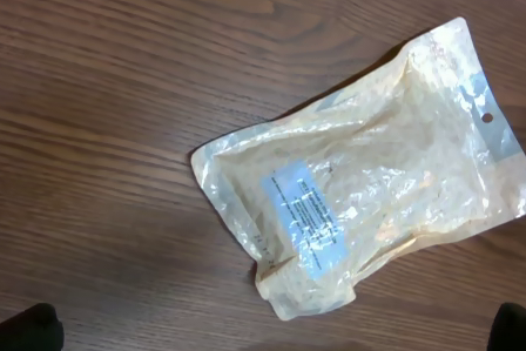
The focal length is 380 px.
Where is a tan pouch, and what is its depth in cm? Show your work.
Position in the image: (368, 209)
Opposite edges: (239, 242), (500, 111)
Size in pixels = sqrt((500 - 239)^2 + (242 - 111)^2) = 292 px
Real size ≈ 22.2 cm
Distance from the camera = focal length * real size / size in pixels = 380 * 22.2 / 292 = 28.9 cm
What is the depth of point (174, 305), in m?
0.269
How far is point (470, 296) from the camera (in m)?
0.324
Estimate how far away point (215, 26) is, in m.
0.264
